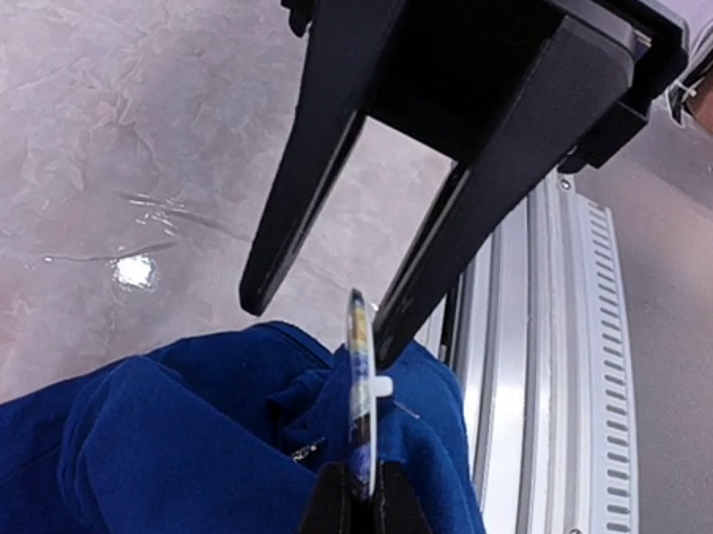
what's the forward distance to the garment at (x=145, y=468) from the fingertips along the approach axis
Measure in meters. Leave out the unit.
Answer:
0.021
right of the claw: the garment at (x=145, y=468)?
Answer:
No.
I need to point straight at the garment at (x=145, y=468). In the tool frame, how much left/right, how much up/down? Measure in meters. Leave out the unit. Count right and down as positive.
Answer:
(-0.052, 0.027)
